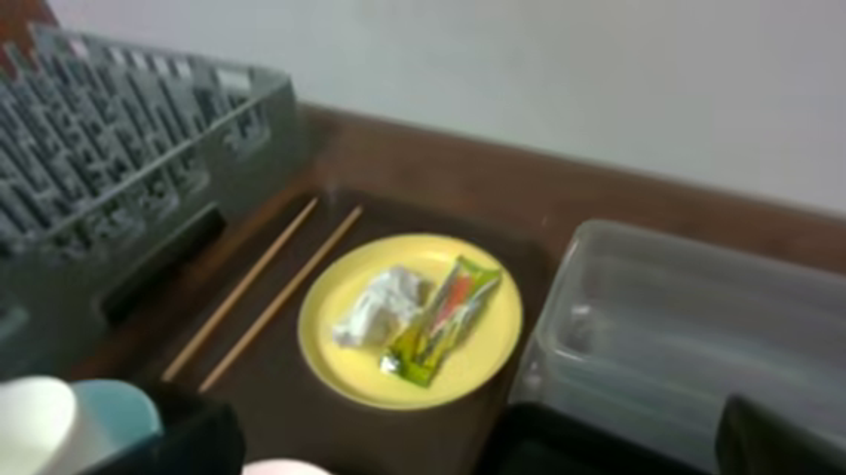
Looking at this image, which object is closer to the gripper's fingertips: the yellow plate at (423, 253) or the light blue bowl at (120, 407)?
the light blue bowl
Would the snack wrapper at (437, 331) need to move right to be level horizontally with the gripper, the gripper staying put?
yes
In the image, is the light blue bowl at (120, 407) up or down from the snack wrapper at (437, 331)?
down
Will the fingertips stop short of the snack wrapper at (437, 331) if the gripper is pushed forward 46 centimeters?
no
